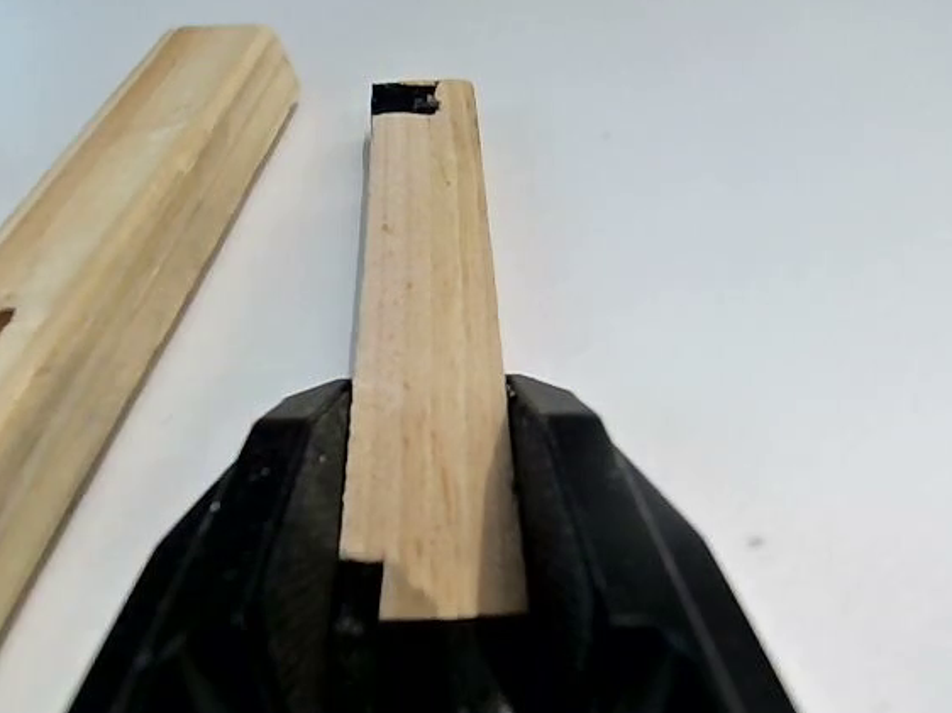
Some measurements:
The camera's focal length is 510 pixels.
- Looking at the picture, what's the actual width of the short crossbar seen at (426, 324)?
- approx. 2.7 cm
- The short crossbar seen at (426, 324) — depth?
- approx. 9.7 cm
